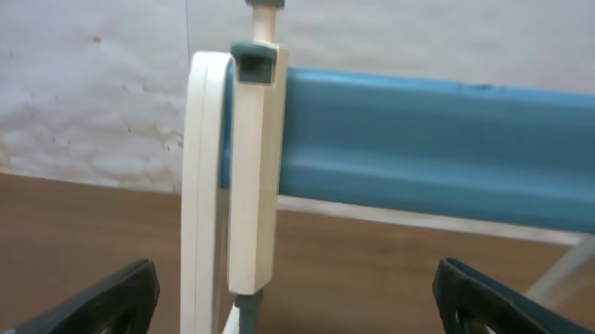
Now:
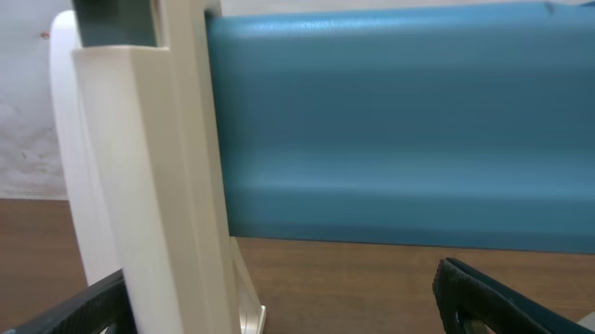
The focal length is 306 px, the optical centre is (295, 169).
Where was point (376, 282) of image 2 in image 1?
[356, 276]
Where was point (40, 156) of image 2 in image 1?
[69, 140]
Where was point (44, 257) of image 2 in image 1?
[67, 228]
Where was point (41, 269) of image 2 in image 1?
[66, 238]
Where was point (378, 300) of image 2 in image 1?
[356, 289]
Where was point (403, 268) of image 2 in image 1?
[378, 267]
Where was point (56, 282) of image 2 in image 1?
[80, 250]
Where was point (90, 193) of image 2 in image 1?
[198, 162]
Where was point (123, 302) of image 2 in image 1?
on the gripper
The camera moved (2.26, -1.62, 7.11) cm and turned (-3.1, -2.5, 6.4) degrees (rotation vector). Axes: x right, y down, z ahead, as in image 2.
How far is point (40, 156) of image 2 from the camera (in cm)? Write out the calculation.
Match in image 1: (69, 140)
Lens distortion: small
With the camera's turn undone = (69, 140) rotated by (3.1, 2.5, -6.4) degrees = (85, 148)
Shift in x = 85 - 40 = 45 px
Pixels from centre = 85 - 295 = -210 px
Depth = (focal length * move right - pixels from centre * move ahead) / shift = (306 * 2.26 - (-210) * 7.11) / 45 = (691.56 - (-1493.1)) / 45 = 2184.66 / 45 = 48.5 cm
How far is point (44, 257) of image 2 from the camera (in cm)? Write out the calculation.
Match in image 1: (67, 228)
Lens distortion: small
With the camera's turn undone = (67, 228) rotated by (3.1, 2.5, -6.4) degrees = (96, 233)
Shift in x = 96 - 44 = 52 px
Pixels from centre = 96 - 295 = -199 px
Depth = (focal length * move right - pixels from centre * move ahead) / shift = (306 * 2.26 - (-199) * 7.11) / 52 = (691.56 - (-1414.89)) / 52 = 2106.45 / 52 = 40.5 cm
